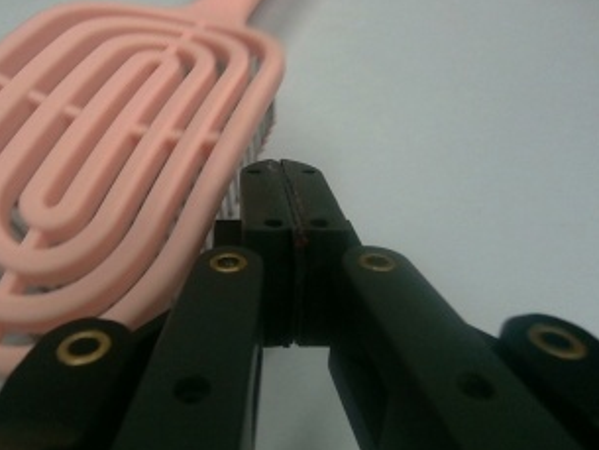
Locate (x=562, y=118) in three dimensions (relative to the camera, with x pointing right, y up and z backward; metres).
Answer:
(0.105, 0.043, -0.182)

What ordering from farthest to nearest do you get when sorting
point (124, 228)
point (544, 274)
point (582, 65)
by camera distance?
point (582, 65), point (544, 274), point (124, 228)

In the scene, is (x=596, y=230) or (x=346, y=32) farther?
(x=346, y=32)

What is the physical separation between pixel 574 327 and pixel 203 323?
5.5cm

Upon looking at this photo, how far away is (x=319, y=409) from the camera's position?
0.109 meters

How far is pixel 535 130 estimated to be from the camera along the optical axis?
176 mm

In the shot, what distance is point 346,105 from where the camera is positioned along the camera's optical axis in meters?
0.164

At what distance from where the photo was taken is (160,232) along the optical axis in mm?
91

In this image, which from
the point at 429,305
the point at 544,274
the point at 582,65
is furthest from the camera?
the point at 582,65

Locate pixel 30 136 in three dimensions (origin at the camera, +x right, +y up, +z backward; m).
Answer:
(-0.061, 0.020, -0.090)

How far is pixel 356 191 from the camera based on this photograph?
14.5 centimetres

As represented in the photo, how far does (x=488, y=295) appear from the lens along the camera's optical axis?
135mm

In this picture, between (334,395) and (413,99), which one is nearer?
(334,395)

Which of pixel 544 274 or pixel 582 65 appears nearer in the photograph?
pixel 544 274

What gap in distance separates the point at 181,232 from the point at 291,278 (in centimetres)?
2.6

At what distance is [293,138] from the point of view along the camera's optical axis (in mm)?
151

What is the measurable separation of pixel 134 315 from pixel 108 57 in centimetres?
6.9

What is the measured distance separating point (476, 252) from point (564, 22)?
0.492 ft

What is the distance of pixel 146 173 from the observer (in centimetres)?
9.5

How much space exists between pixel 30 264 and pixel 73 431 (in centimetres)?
4.8

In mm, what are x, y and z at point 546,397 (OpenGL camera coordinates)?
(31, -22, -57)

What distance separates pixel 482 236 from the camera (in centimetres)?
14.5

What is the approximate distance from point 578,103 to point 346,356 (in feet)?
0.556
